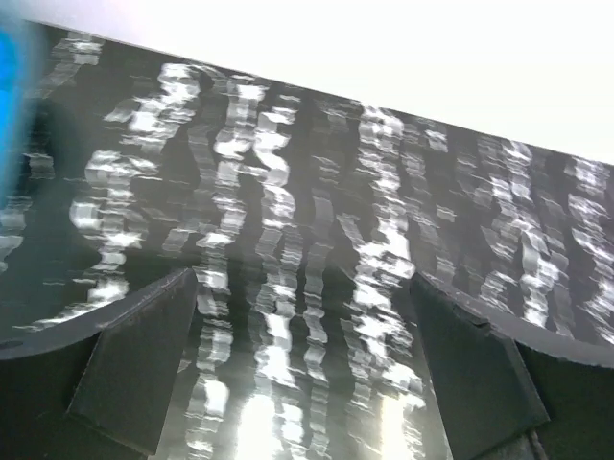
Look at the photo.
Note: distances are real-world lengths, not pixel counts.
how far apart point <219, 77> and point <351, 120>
About 15.9 cm.
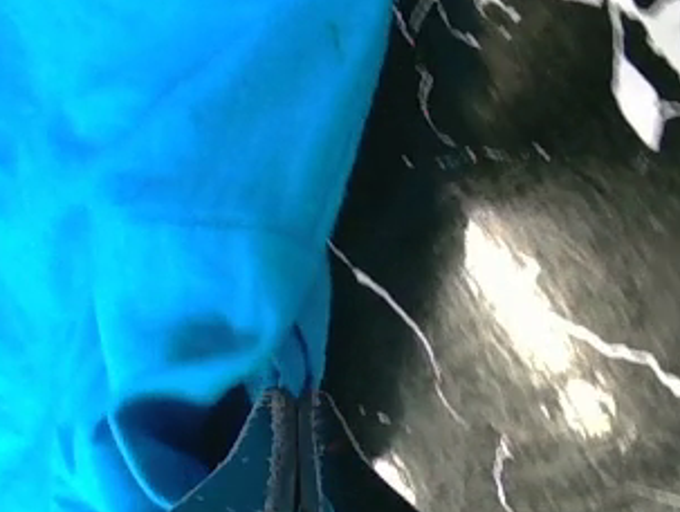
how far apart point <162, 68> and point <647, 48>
About 9.8 cm.
